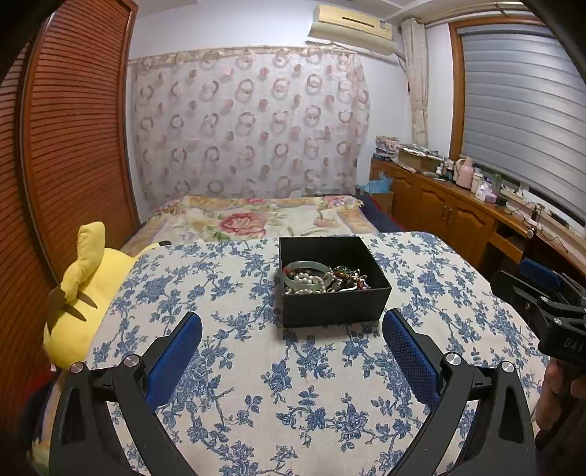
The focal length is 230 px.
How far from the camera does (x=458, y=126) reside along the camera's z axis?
136.2 cm

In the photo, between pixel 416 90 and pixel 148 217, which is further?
pixel 148 217

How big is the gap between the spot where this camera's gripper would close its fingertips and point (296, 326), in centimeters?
14.4

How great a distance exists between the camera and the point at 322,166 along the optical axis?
2129 mm

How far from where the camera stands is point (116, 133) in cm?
78.4

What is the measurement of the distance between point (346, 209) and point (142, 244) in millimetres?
1159

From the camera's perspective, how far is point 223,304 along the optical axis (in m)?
0.29

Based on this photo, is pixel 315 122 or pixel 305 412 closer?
pixel 305 412

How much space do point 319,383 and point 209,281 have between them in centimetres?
22.3

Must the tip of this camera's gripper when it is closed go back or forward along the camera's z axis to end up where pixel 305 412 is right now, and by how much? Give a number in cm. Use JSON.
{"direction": "forward", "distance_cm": 4.0}

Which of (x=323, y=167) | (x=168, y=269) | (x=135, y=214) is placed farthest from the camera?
(x=323, y=167)

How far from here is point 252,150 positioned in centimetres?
193.5

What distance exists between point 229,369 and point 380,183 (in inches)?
79.43

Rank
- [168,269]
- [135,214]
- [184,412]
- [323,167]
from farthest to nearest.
1. [323,167]
2. [135,214]
3. [168,269]
4. [184,412]

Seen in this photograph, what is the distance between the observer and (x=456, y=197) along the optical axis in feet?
3.95

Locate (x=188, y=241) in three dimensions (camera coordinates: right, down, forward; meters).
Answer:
(-0.471, -0.035, 0.946)

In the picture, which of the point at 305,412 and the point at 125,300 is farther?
the point at 125,300

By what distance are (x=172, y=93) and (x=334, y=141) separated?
64.58 inches

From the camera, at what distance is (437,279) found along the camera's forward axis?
346mm

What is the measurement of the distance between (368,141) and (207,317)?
238.3 centimetres

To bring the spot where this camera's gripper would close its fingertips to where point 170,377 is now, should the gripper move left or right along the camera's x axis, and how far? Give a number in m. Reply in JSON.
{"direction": "left", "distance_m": 0.048}

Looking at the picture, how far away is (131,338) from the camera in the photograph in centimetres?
21.8

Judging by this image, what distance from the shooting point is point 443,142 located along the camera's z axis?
1.58 metres

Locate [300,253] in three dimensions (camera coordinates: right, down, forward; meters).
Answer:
(0.012, 0.006, 0.348)

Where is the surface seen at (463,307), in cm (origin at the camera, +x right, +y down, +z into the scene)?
(28.1, 9.5, 28.2)

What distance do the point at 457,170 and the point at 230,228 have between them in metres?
1.72

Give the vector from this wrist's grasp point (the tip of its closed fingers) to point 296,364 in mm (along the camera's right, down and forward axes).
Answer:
(5, 89, 88)
